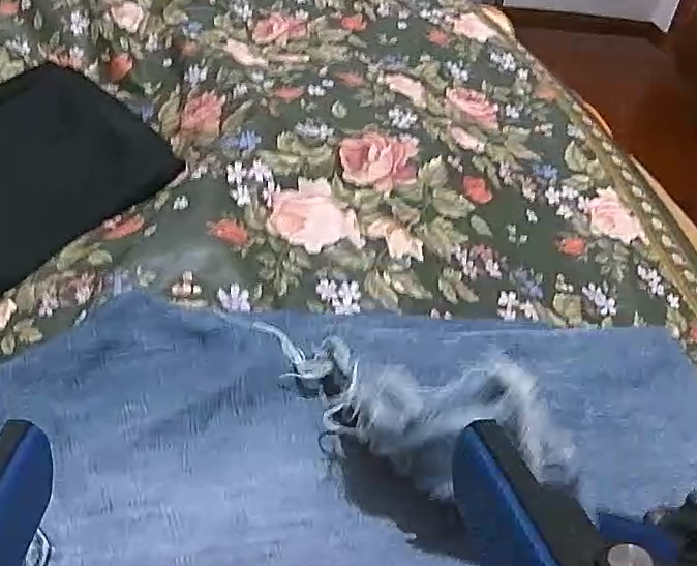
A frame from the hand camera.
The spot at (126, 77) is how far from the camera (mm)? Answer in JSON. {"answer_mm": 562}
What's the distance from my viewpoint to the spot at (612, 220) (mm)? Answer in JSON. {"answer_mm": 489}
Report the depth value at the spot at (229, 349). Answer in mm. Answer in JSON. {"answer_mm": 282}
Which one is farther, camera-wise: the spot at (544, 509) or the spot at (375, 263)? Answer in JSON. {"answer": "spot at (375, 263)"}
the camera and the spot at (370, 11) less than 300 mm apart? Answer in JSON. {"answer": false}
